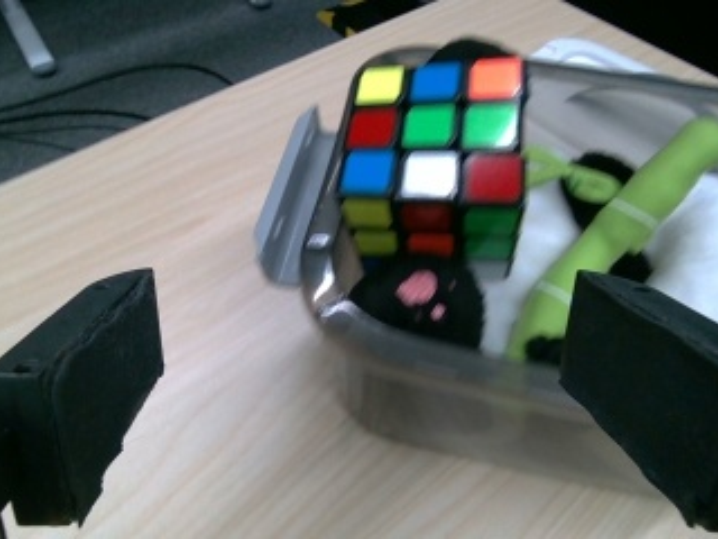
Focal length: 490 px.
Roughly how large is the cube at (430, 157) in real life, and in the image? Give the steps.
True size ≈ 6.5 cm
Opposite edges: (428, 253), (432, 63)
Size in the image = √((432 − 428)² + (253 − 63)²) = 190 px
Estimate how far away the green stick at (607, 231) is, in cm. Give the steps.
True size ≈ 1.7 cm
Opposite edges: (594, 219), (631, 252)
Size in the image = √((631 − 594)² + (252 − 219)²) = 50 px
Depth = focal length × true size ÷ size in the image = 490 × 1.7 ÷ 50 = 16.7 cm
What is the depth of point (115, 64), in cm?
149.8
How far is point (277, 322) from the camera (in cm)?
29.0
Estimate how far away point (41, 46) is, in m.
1.476
